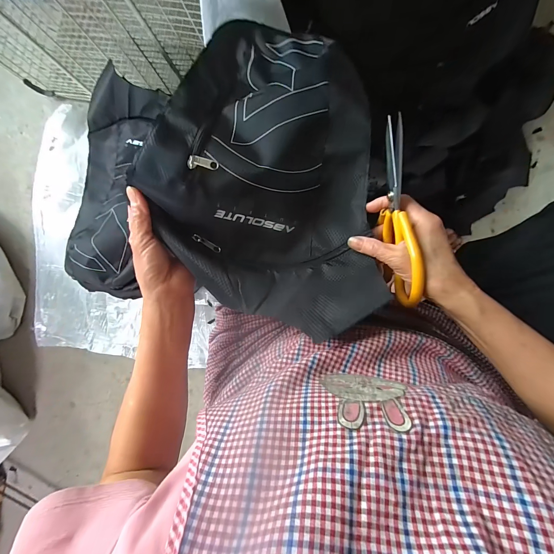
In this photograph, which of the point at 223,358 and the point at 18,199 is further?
the point at 18,199

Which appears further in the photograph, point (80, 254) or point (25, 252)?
point (25, 252)

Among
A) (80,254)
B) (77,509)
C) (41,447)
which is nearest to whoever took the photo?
(77,509)

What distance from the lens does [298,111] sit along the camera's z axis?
321 mm

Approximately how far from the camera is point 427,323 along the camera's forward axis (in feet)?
1.089

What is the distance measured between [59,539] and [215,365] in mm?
208

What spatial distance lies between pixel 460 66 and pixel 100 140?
0.780 m

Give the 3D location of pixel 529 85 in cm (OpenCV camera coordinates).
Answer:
(54.3, -41.2, 59.8)

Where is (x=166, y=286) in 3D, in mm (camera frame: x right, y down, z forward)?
(-116, 10, 294)

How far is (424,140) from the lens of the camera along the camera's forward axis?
2.087ft

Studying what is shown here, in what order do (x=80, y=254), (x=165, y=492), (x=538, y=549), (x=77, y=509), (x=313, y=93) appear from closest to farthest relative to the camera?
(x=538, y=549), (x=165, y=492), (x=77, y=509), (x=313, y=93), (x=80, y=254)

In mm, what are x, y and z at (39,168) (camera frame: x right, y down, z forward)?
(-680, -310, 798)

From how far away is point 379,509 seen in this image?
14.5 centimetres

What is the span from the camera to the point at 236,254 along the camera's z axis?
0.331 m

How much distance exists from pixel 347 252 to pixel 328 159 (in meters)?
0.115

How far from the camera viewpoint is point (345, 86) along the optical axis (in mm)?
339

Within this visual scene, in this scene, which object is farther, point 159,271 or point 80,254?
point 80,254

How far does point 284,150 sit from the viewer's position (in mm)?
312

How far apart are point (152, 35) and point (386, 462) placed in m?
0.792

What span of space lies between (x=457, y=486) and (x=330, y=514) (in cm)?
7.4

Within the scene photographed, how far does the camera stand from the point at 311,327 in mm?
262

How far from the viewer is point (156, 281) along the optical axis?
0.292 metres

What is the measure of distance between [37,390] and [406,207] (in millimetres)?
1164
